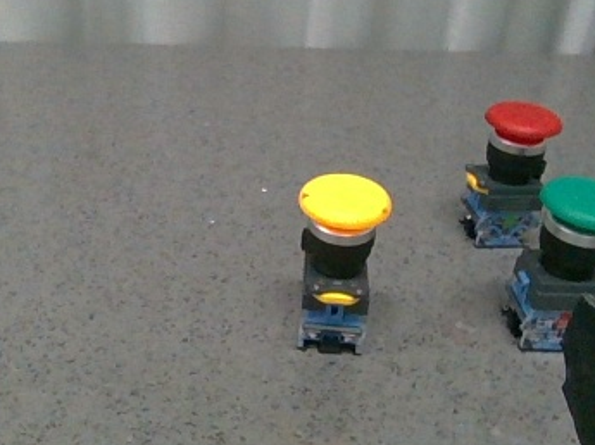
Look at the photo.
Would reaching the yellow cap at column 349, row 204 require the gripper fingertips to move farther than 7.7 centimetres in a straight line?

yep

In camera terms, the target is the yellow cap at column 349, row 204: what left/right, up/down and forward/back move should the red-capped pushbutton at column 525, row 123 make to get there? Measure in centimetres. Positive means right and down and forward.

-10.5, +4.0, -6.7

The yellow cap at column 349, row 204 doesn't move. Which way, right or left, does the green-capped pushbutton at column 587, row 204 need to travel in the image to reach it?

left

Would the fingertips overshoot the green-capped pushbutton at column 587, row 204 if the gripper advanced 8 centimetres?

nope

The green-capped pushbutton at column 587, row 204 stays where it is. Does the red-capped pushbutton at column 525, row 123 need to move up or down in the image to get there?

down

